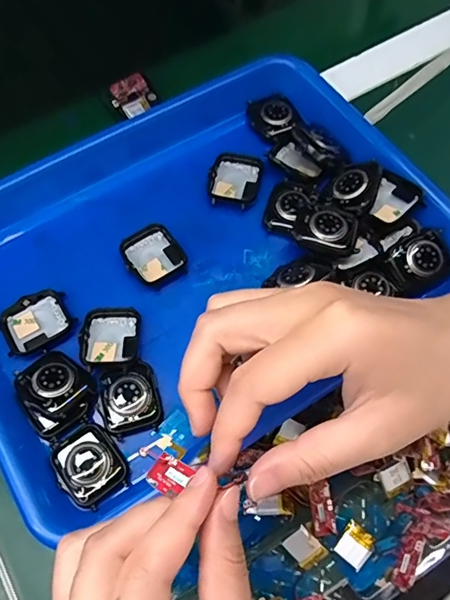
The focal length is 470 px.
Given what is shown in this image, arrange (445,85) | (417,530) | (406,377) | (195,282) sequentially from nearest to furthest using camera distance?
(406,377), (417,530), (195,282), (445,85)

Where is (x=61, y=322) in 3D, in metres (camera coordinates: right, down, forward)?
(-0.108, 0.015, 0.307)

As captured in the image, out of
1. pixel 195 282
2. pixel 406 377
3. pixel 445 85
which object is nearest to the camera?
pixel 406 377

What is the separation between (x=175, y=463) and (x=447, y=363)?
115mm

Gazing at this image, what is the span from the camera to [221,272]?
0.334m

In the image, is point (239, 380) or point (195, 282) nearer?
point (239, 380)

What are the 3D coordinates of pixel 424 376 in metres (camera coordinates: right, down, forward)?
(0.075, 0.029, 0.178)

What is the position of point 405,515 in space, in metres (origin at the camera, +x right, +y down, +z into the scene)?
(0.105, 0.126, 0.268)

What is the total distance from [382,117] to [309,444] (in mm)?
334

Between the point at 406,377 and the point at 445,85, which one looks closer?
the point at 406,377

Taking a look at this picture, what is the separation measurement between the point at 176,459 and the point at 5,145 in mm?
1473

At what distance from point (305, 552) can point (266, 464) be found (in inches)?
4.36

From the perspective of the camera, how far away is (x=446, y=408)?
181 millimetres

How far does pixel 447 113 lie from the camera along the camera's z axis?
41.3cm

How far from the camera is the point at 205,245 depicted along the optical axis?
342mm

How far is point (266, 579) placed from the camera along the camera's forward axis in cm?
25.8

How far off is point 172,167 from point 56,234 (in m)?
0.104

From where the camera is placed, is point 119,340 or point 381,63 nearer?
point 119,340

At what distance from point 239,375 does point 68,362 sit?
154 mm

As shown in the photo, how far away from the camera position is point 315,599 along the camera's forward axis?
0.255m

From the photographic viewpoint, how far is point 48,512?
0.246 metres

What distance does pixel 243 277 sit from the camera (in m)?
0.332

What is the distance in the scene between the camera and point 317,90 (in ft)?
1.277
